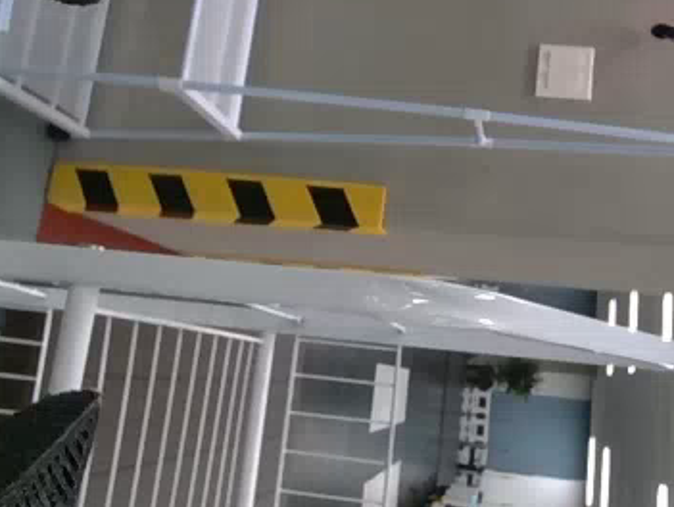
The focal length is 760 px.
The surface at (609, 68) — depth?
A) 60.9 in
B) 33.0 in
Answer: A)
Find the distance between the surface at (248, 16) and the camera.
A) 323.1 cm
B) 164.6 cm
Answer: B)
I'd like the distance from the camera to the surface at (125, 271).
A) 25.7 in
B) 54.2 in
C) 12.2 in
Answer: C)
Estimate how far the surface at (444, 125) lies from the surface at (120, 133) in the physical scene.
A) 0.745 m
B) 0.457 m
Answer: A)
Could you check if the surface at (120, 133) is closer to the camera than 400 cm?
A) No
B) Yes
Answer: B)
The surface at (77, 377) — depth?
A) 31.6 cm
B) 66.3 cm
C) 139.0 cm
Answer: A)
